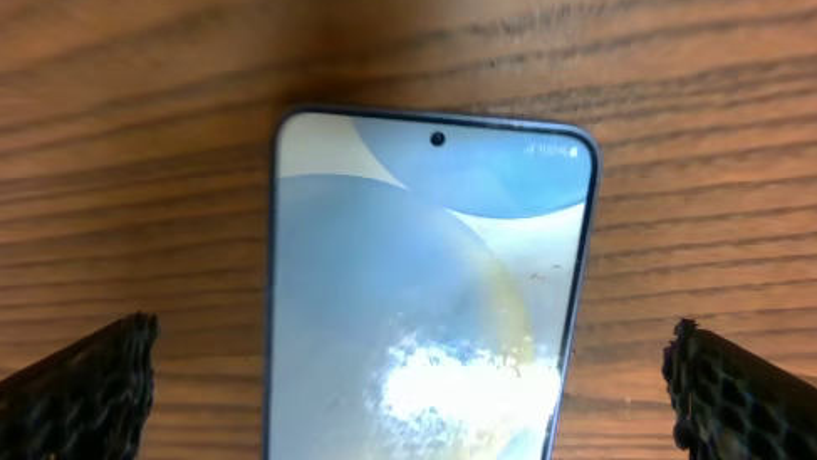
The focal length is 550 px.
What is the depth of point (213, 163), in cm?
13.2
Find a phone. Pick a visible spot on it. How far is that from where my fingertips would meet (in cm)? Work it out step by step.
Where the fingertips would meet: at (412, 352), depth ≈ 9.5 cm
Phone: at (433, 205), depth ≈ 12.7 cm
Forward = object depth − fingertip depth = 12.7 − 9.5 = 3.2 cm
Right of the fingertips ≈ 0.5 cm
Down from the fingertips ≈ -2.3 cm
Distance = √(forward² + right² + down²) = √(3.2² + 0.5² + (-2.3)²) = 4.0 cm
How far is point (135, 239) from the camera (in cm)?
13.6
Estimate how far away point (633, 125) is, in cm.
13.2
